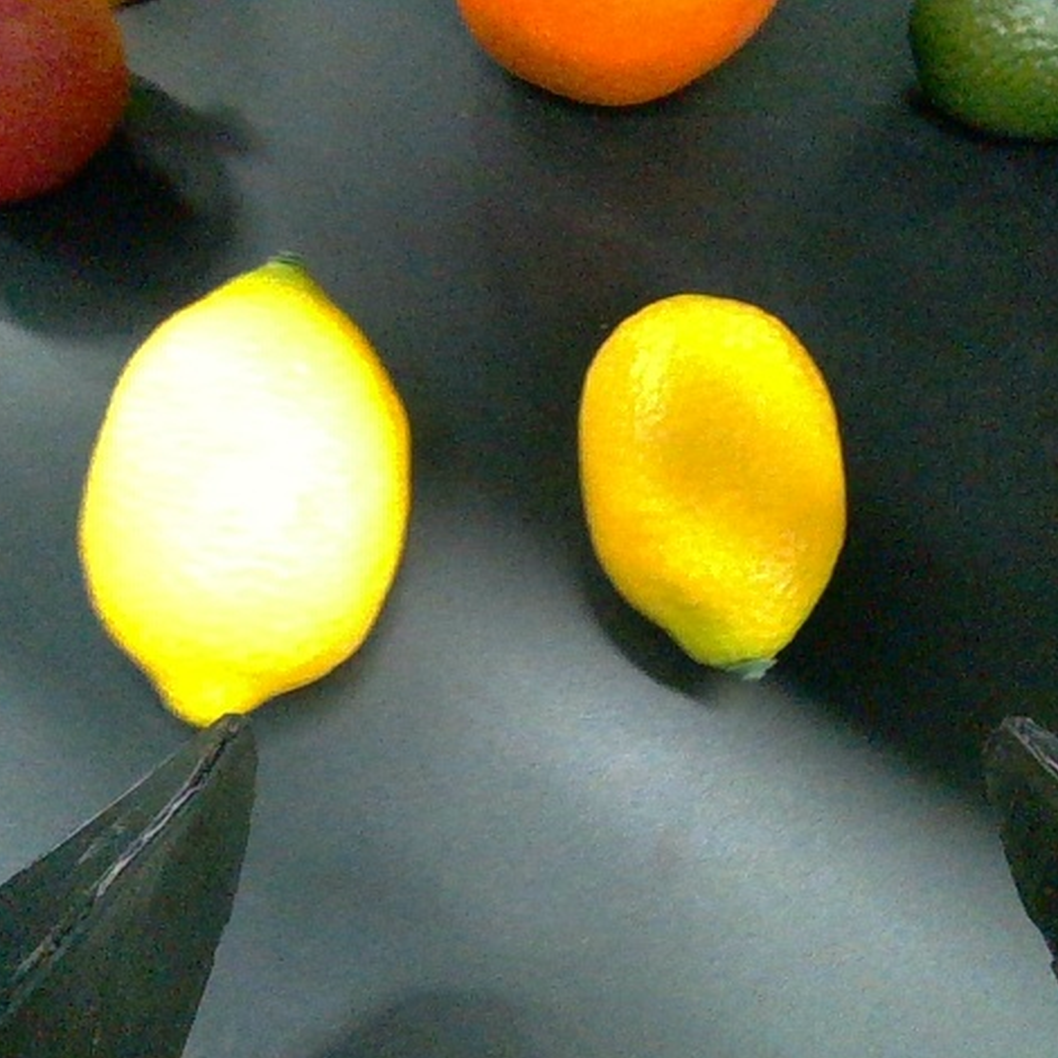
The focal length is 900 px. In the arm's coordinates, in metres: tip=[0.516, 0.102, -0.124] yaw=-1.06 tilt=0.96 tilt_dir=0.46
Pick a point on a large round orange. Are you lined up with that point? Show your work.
Large round orange: pixel (617, 52)
Where the gripper would land if it went straight down: (534, 850)
Offset right in the image: about 0.014 m
Offset up in the image: about 0.185 m
Image right, in the arm's axes = (cos(yaw), sin(yaw)) = (cos(-1.06), sin(-1.06)) = (0.489, -0.872)
Image up, in the arm's axes = (-sin(yaw), cos(yaw)) = (0.872, 0.489)
Move = offset right * image right + offset up * image up = 0.014 * (0.489, -0.872) + 0.185 * (0.872, 0.489) = (0.168, 0.078) m
Target = tip + move = (0.516, 0.102) + (0.168, 0.078) = (0.684, 0.180) m
Distance to move = sqrt(0.168^2 + 0.078^2) = 0.185 m
Lined up (within 0.02 m)? 0.185 >= 0.02, so no
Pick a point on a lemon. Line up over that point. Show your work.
Lemon: pixel (248, 482)
Where the gripper would land if it went straight down: (534, 850)
Offset right in the image: about -0.056 m
Offset up in the image: about 0.054 m
Image right, in the arm's axes = (cos(yaw), sin(yaw)) = (cos(-1.06), sin(-1.06)) = (0.489, -0.872)
Image up, in the arm's axes = (-sin(yaw), cos(yaw)) = (0.872, 0.489)
Move = offset right * image right + offset up * image up = -0.056 * (0.489, -0.872) + 0.054 * (0.872, 0.489) = (0.020, 0.075) m
Target = tip + move = (0.516, 0.102) + (0.020, 0.075) = (0.536, 0.177) m
Distance to move = sqrt(0.020^2 + 0.075^2) = 0.078 m
Lined up before moving (within 0.02 m)? 0.078 >= 0.02, so no
